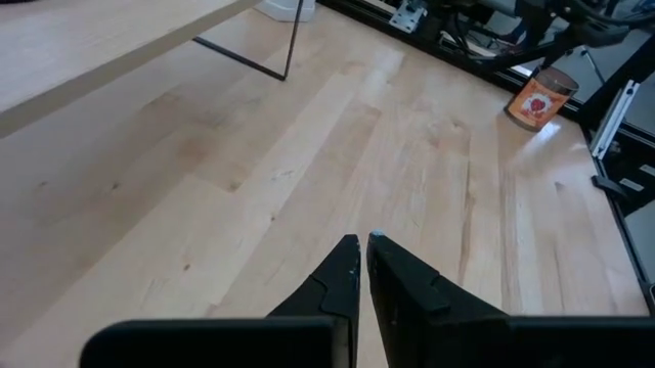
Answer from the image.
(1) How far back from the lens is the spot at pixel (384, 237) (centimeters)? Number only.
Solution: 10.2
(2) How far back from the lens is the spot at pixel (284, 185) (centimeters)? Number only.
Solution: 34.4
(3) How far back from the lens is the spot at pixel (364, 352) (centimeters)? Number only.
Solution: 25.7
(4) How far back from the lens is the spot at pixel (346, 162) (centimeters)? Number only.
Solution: 39.6
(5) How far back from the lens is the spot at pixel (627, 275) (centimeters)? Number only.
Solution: 40.7
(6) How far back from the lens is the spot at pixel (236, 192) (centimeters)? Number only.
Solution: 32.1
